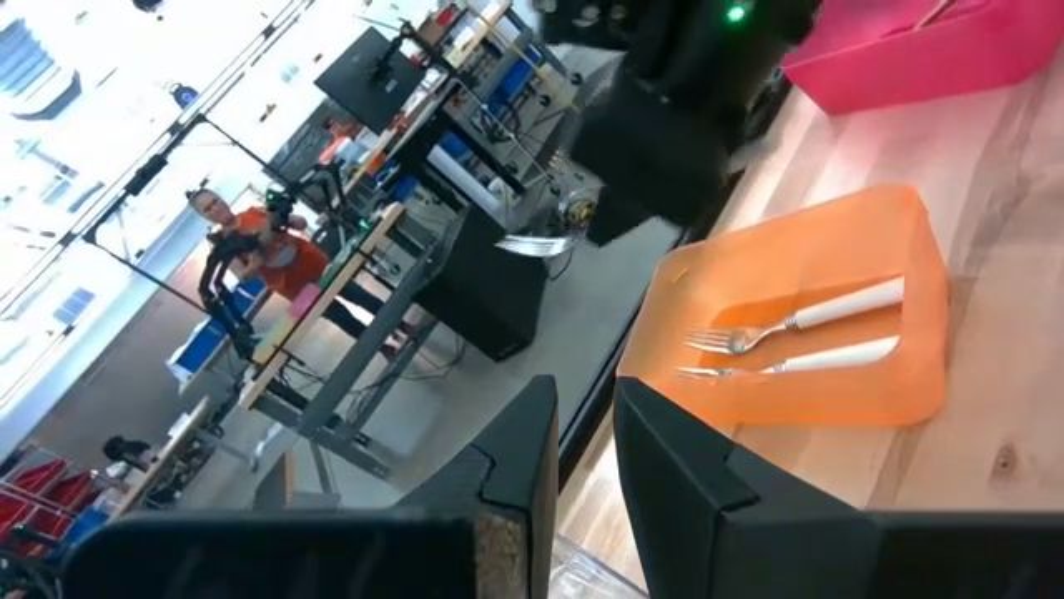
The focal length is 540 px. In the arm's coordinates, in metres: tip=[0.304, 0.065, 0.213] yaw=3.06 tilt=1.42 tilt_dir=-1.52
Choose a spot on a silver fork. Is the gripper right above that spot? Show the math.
Silver fork: pixel (733, 341)
Spot straight below the gripper: below the picture
Offset right in the picture ≈ -0.006 m
Offset up in the picture ≈ 0.249 m
Picture right, in the arm's axes = (cos(yaw), sin(yaw)) = (cos(3.06), sin(3.06)) = (-0.997, 0.082)
Picture up, in the arm's axes = (-sin(yaw), cos(yaw)) = (-0.082, -0.997)
Move = offset right × picture right + offset up × picture up = -0.006 × (-0.997, 0.082) + 0.249 × (-0.082, -0.997) = (-0.014, -0.249) m
New position = tip + move = (0.304, 0.065) + (-0.014, -0.249) = (0.290, -0.184) m
Length of the move = √((-0.014)² + (-0.249)²) = 0.249 m
Lined up (within 0.02 m)? 0.249 ≥ 0.02, so no
